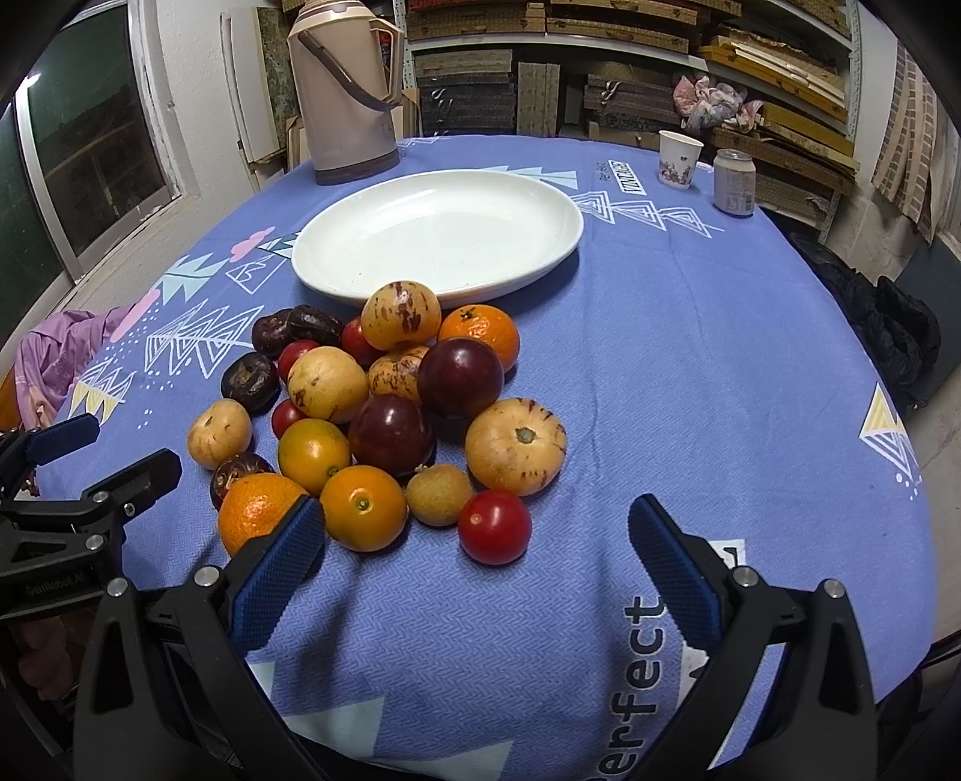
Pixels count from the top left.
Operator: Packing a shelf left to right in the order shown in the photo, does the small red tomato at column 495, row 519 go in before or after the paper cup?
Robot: before
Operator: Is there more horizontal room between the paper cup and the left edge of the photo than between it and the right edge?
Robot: yes
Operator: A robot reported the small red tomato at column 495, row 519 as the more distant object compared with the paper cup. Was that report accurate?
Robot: no
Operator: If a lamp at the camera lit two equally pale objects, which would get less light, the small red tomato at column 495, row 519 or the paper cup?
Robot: the paper cup
